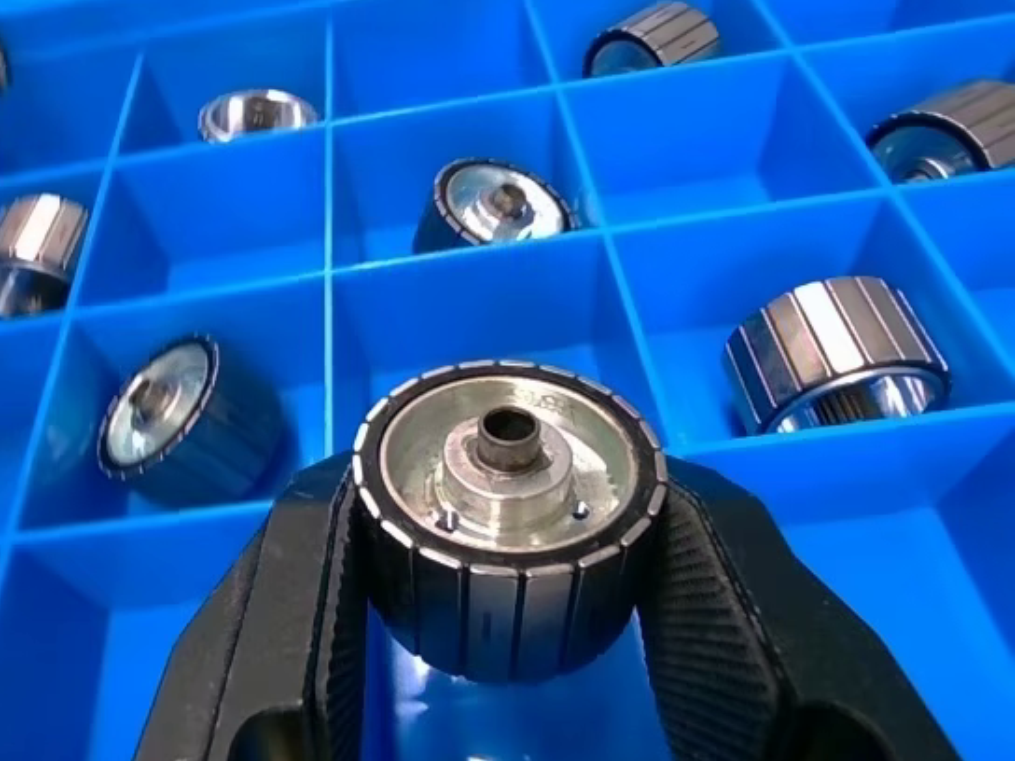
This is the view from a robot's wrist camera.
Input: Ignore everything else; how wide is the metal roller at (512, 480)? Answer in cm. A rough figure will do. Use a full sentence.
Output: A grasp on the metal roller at (512, 480) requires a jaw opening of about 3 cm.
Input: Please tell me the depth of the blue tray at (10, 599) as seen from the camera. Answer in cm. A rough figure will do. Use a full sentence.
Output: The blue tray at (10, 599) appears at a camera distance of 11 cm.
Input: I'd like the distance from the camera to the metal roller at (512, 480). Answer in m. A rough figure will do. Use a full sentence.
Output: Along the camera's viewing axis, the metal roller at (512, 480) is 0.08 m out.
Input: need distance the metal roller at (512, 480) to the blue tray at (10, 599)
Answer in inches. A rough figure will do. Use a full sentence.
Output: Measured point to point, the metal roller at (512, 480) and the blue tray at (10, 599) are 3 in apart.
